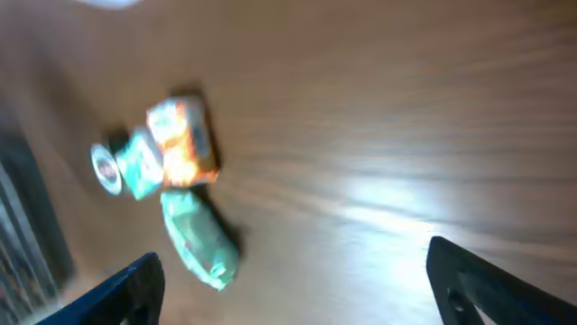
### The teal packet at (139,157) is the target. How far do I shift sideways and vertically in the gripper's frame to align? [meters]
Left by 0.153m, then down by 0.050m.

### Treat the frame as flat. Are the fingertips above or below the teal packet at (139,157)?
Below.

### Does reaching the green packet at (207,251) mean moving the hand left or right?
Left.

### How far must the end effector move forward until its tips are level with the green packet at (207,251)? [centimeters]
16.1cm.

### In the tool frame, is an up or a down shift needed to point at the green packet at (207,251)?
Down.

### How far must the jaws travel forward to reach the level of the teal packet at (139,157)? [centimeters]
20.3cm.

